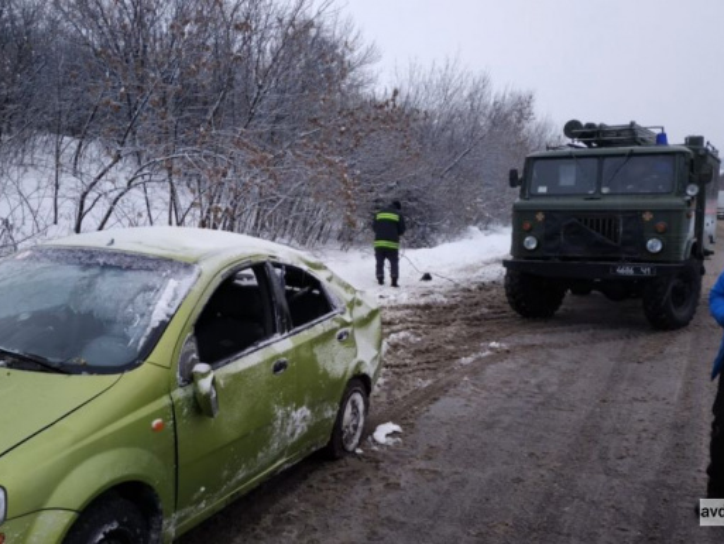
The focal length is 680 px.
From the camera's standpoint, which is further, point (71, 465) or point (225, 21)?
point (225, 21)

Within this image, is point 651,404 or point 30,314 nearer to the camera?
point 30,314

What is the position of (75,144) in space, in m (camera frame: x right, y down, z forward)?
(-6.41, -2.84, 14.66)

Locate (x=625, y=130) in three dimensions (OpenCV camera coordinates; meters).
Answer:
(4.02, -2.16, 10.76)

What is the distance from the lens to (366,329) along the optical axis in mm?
4809

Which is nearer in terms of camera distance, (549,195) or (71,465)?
(71,465)

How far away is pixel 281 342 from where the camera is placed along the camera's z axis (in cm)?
364

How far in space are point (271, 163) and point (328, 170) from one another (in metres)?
1.09

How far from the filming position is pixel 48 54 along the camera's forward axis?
15.5 meters

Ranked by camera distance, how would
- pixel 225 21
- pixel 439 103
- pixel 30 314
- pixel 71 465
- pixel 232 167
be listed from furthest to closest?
pixel 439 103 → pixel 225 21 → pixel 232 167 → pixel 30 314 → pixel 71 465

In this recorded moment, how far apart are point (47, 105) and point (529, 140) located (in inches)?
1234

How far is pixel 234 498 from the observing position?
10.8 ft

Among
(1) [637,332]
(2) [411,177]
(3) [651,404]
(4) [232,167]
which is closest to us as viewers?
(3) [651,404]

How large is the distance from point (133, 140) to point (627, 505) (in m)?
11.0

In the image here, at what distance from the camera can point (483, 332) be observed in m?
9.06

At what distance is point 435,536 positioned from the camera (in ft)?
11.7

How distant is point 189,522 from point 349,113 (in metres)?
13.9

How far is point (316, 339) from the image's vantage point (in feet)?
13.1

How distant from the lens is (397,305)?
10.7 m

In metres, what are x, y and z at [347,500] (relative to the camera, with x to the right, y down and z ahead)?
(-0.08, 1.31, 3.90)

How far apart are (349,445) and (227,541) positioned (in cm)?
140

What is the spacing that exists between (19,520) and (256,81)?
13.8 metres

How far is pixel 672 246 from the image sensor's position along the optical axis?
898 centimetres
